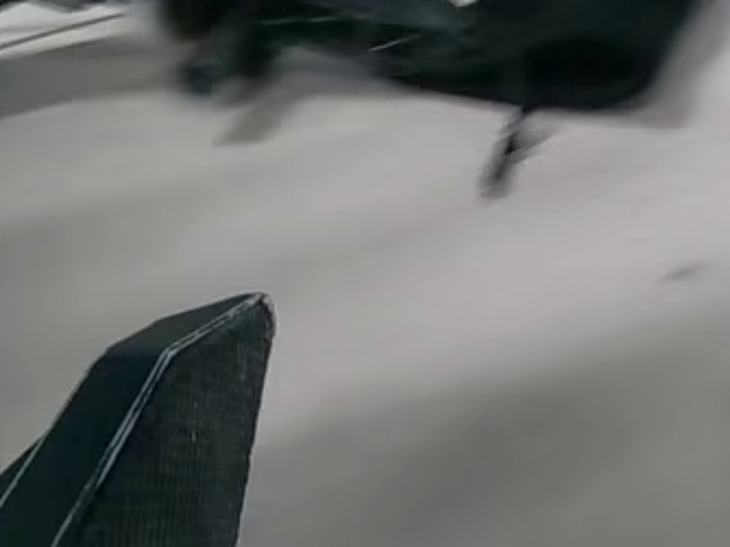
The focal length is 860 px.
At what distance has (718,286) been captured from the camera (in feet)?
0.635

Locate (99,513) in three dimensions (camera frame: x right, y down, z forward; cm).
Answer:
(-1.9, 1.7, 6.5)

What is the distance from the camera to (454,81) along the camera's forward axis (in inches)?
11.44

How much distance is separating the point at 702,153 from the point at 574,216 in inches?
1.99

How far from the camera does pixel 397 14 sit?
0.291m

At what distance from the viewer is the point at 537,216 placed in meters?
0.228

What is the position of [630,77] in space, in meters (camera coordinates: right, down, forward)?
(0.087, -0.065, 0.272)

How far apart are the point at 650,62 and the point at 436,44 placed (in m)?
0.072

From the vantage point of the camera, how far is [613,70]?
27.6cm

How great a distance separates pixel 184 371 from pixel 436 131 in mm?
205

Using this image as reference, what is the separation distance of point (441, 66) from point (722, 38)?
0.364ft

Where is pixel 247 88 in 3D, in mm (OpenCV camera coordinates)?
(-42, -67, 317)

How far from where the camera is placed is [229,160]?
0.276 meters

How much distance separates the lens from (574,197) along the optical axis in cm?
23.3

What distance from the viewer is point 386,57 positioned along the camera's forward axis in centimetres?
29.7

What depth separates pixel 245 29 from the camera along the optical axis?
0.996 ft
